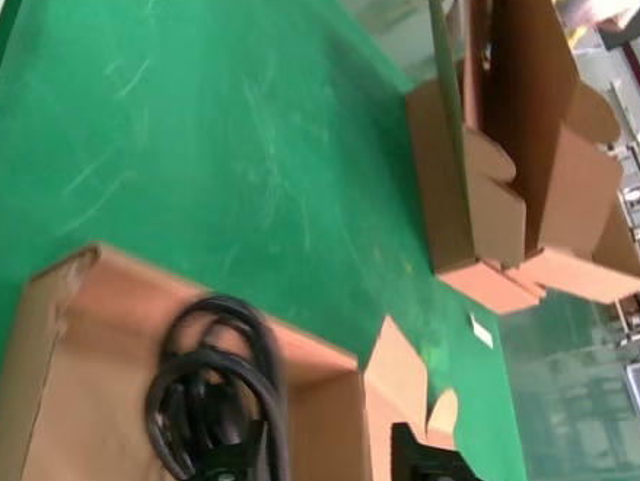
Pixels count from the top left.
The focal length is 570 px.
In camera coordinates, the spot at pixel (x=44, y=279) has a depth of 0.226 metres.
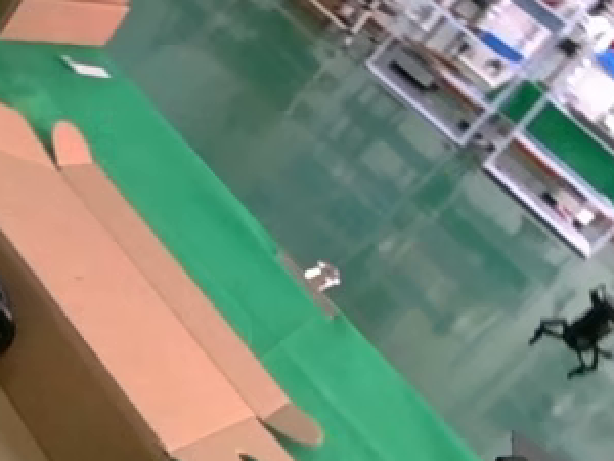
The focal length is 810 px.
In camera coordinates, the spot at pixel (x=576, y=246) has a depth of 5.013 metres.
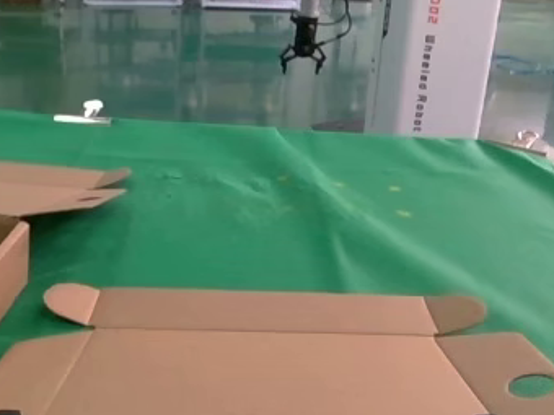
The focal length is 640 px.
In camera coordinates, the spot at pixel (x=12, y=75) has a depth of 3.393 metres.
